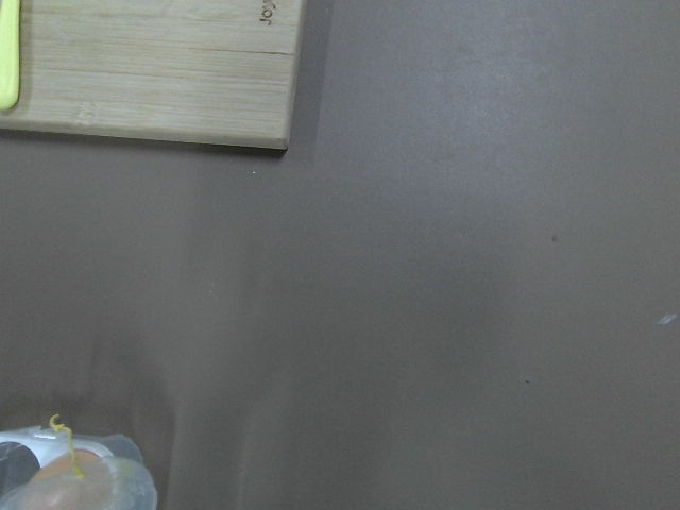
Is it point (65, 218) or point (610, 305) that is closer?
point (610, 305)

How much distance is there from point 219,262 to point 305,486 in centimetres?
15.8

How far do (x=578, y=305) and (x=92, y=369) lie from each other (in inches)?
12.98

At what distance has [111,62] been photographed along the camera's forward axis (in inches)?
13.89

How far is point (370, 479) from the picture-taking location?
1.034ft

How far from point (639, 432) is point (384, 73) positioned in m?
0.294

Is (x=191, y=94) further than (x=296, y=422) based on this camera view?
Yes

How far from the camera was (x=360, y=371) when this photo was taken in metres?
0.326

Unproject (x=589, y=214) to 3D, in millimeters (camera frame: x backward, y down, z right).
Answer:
(-332, -27, 167)

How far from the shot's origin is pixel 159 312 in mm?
340

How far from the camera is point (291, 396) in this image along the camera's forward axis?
326 millimetres

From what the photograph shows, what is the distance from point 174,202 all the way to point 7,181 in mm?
129

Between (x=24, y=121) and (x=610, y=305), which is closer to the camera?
(x=610, y=305)

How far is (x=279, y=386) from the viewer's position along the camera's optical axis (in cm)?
32.8

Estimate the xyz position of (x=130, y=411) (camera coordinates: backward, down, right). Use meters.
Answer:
(-0.331, 0.107, -0.142)

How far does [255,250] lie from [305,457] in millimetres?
142

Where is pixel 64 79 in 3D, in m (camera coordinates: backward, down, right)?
(-0.353, -0.126, -0.200)

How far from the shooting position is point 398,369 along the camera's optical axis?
1.064ft

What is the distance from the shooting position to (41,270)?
0.350m

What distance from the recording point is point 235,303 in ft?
1.108

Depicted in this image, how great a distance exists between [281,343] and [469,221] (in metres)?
0.153
